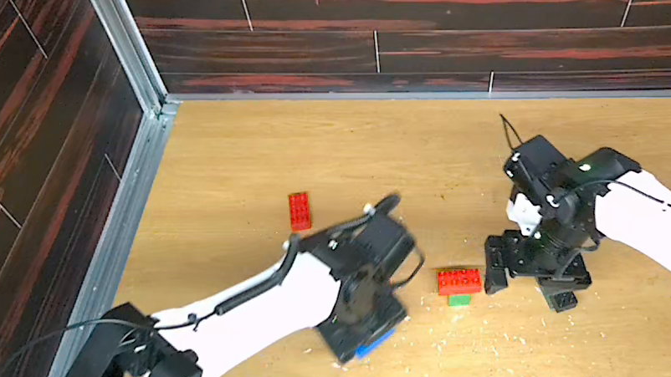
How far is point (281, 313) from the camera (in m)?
0.545
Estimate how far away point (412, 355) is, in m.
0.901
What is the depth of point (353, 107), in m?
1.214
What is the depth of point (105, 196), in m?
1.101
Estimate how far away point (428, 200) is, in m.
1.075
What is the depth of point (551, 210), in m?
0.653
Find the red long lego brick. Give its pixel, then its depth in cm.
(457, 281), 90.6 cm
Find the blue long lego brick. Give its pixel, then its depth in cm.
(363, 350), 85.1 cm
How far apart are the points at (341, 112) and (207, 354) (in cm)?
77.1
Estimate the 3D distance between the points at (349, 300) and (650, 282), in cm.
55.3
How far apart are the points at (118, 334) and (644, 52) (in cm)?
103.0
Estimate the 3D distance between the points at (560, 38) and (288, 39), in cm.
50.5
